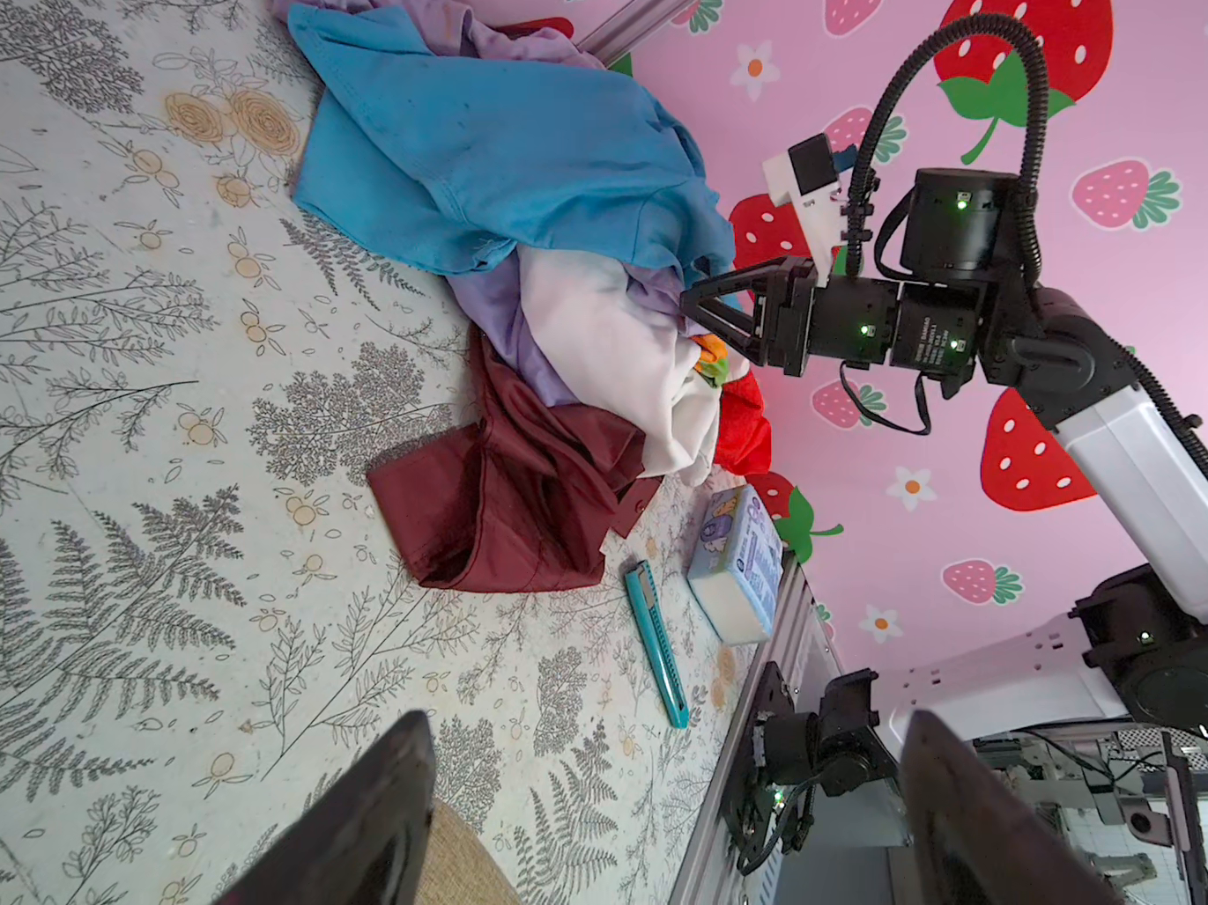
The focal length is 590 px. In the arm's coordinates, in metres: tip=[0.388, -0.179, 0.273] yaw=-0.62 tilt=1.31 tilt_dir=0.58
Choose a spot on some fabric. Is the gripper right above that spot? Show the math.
Fabric: at (499, 503)
Spot straight below the gripper: (87, 828)
Gap right in the image ≈ 0.135 m
Gap up in the image ≈ 0.176 m
Image right, in the arm's axes = (cos(yaw), sin(yaw)) = (cos(-0.62), sin(-0.62)) = (0.814, -0.581)
Image up, in the arm's axes = (-sin(yaw), cos(yaw)) = (0.581, 0.814)
Move = gap right · image right + gap up · image up = 0.135 · (0.814, -0.581) + 0.176 · (0.581, 0.814) = (0.212, 0.065) m
New position = tip + move = (0.388, -0.179) + (0.212, 0.065) = (0.600, -0.114) m
Length of the move = √(0.212² + 0.065²) = 0.222 m
Lined up (within 0.02 m)? 0.222 ≥ 0.02, so no
